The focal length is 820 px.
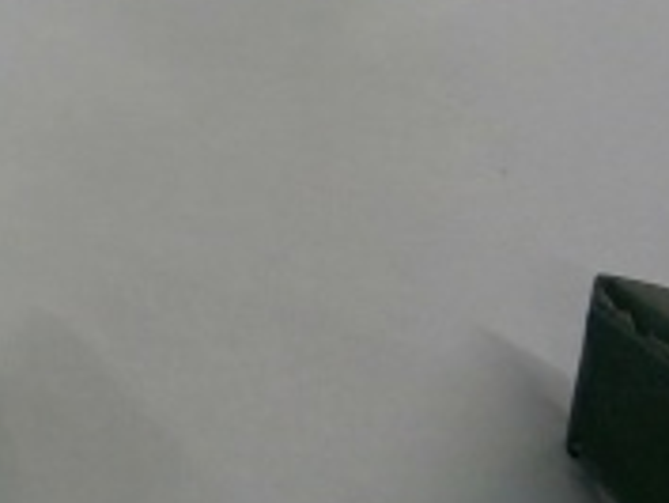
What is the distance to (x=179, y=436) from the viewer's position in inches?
3.96

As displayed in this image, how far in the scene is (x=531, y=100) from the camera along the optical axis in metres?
0.138

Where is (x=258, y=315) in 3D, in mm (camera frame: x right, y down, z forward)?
(-10, 9, 111)

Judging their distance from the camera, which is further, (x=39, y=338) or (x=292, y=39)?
(x=292, y=39)

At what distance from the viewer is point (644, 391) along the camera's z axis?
0.083m

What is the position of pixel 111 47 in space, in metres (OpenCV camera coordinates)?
(-0.036, -0.033, 0.131)

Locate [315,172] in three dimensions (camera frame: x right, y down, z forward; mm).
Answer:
(-3, -12, 124)

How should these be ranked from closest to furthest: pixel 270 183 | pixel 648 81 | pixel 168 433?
pixel 168 433 < pixel 270 183 < pixel 648 81

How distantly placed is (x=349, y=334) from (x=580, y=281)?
0.034m

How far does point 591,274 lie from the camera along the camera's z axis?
123mm

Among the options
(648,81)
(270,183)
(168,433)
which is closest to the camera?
(168,433)

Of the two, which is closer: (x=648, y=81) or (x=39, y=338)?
(x=39, y=338)

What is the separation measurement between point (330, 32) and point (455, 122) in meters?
0.026

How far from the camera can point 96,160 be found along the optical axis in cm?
11.9

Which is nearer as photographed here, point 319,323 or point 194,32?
point 319,323

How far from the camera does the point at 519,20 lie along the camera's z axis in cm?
14.7

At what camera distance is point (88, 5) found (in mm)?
135

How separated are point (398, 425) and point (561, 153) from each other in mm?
52

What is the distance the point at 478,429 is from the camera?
0.355 ft

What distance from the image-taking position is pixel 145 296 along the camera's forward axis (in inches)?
4.31

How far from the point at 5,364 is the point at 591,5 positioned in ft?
0.375

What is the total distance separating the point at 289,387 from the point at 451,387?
21 mm

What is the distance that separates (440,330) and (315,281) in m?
0.018
